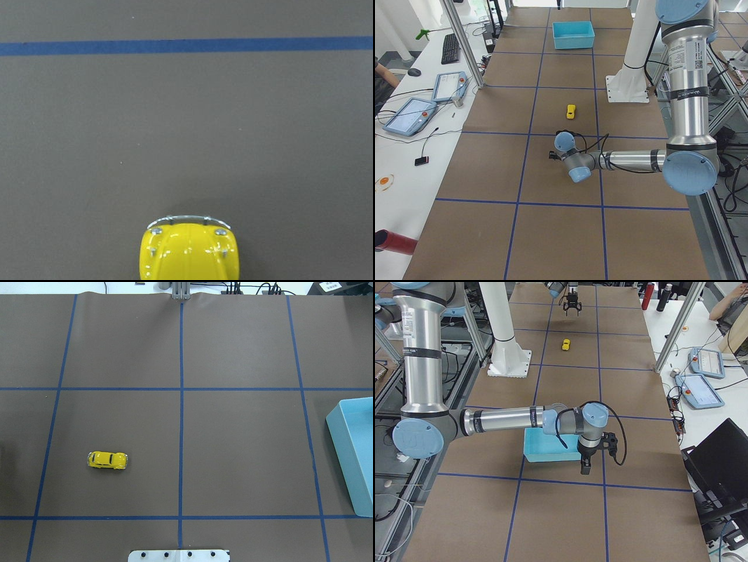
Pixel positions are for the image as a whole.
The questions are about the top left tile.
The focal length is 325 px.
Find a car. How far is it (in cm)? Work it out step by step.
Position in the image: (188, 277)
Opposite edges: (139, 274), (239, 274)
Size in the image = 239 - 139 = 100 px
Actual size ≈ 4.5 cm
Depth = focal length * actual size / size in the image = 325 * 4.5 / 100 = 14.6 cm
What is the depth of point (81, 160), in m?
0.198
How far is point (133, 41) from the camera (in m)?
0.220
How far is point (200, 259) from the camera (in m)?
0.136
